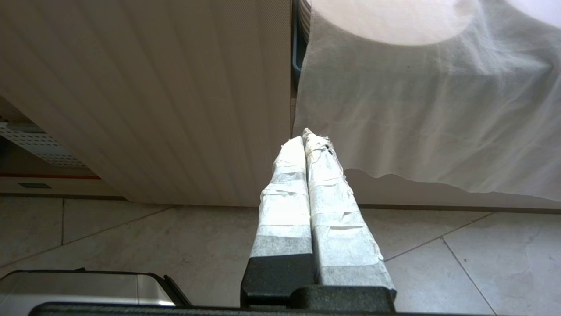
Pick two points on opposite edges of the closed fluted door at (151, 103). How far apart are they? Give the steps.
Physical span: about 40.2 cm
Edge pixels: (12, 103), (289, 103)
Apparent span = 289 - 12 = 277 px
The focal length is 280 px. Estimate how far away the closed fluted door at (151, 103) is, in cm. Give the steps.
Depth = focal length * physical span / apparent span = 280 * 40.2 / 277 = 40.6 cm
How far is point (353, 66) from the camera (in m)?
0.356
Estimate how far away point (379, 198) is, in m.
0.665
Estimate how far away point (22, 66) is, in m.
0.343
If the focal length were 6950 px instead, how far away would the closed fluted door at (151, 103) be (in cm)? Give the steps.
Depth = focal length * physical span / apparent span = 6950 * 40.2 / 277 = 1008.6 cm
